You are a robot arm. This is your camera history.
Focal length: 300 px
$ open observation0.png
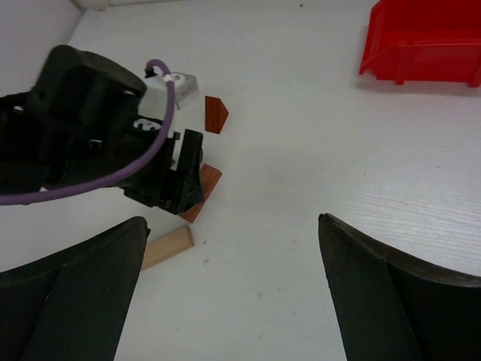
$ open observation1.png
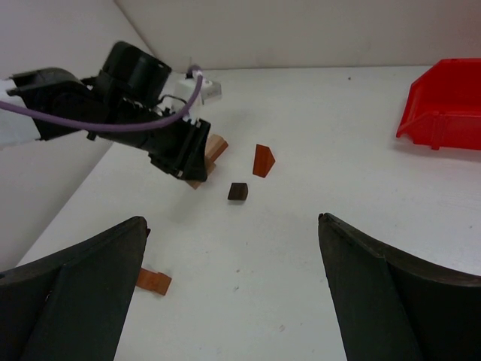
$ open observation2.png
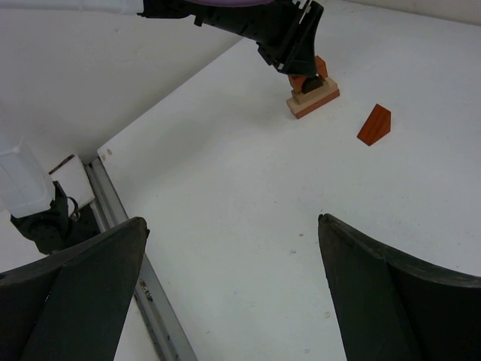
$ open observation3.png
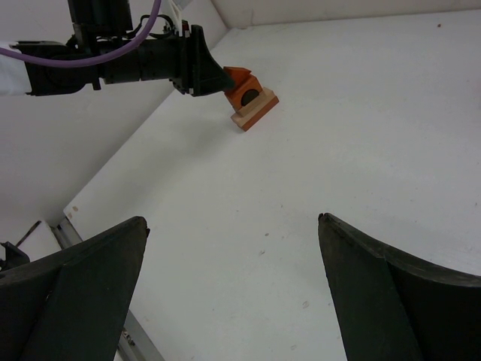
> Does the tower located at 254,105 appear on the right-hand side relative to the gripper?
yes
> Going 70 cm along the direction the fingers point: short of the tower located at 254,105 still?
no
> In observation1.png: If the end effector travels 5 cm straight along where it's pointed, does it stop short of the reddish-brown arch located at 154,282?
yes
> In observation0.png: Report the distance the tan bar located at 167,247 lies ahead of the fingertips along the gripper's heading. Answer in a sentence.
The approach depth from the fingertips to the tan bar located at 167,247 is about 12.4 cm.
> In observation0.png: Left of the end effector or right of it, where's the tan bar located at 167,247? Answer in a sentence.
Compared with the jaws, the tan bar located at 167,247 is off to the left.
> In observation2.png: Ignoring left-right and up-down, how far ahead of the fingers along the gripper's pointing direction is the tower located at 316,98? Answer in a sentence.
The forward offset of the tower located at 316,98 from the gripper's fingertips along the approach axis is 36.8 cm.
